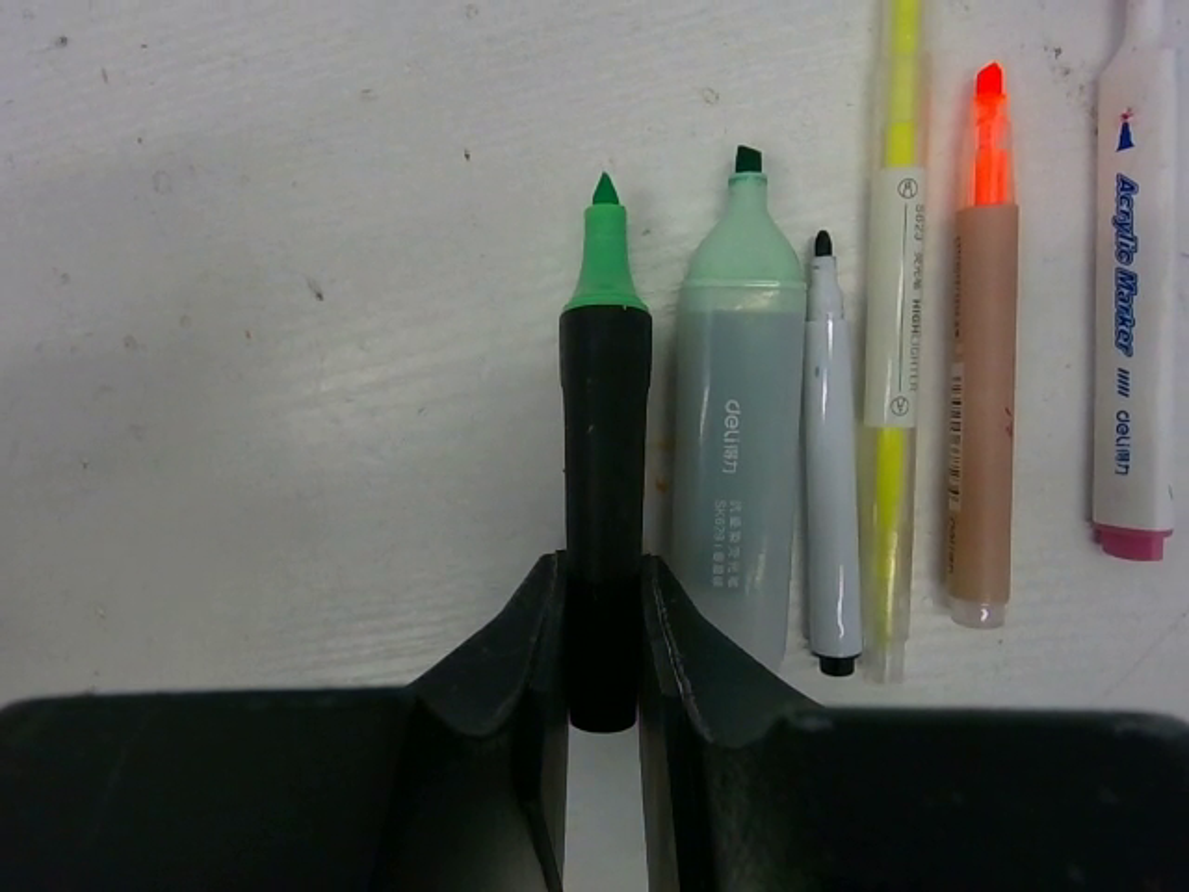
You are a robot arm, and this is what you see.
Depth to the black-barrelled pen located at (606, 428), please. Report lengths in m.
0.122 metres
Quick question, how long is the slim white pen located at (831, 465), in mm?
87 millimetres
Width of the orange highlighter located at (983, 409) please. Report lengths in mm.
10 millimetres
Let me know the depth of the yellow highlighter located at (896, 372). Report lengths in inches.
5.5 inches
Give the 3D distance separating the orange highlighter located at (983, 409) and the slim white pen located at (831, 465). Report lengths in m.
0.031 metres
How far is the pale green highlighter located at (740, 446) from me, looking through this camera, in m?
0.138 metres
